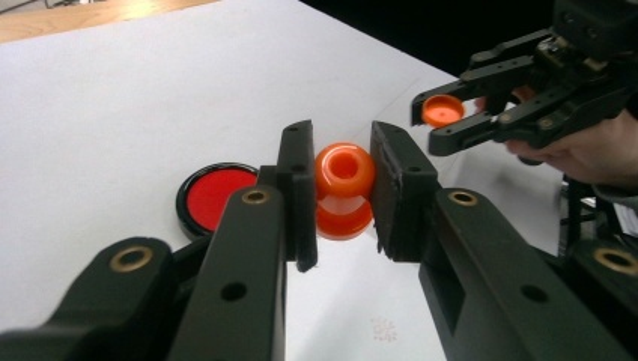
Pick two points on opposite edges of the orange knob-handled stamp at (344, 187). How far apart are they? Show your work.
Physical size: about 3.1 cm
Edges: (344, 143), (344, 239)
Size in the image = 239 - 143 = 96 px
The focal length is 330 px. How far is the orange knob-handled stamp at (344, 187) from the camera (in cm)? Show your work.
Depth = focal length * physical size / size in the image = 330 * 3.1 / 96 = 10.7 cm
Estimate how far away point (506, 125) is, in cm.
20.2
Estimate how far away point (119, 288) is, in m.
0.052
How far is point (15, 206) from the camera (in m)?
0.193
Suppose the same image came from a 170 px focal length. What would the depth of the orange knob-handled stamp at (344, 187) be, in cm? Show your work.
Depth = focal length * physical size / size in the image = 170 * 3.1 / 96 = 5.5 cm
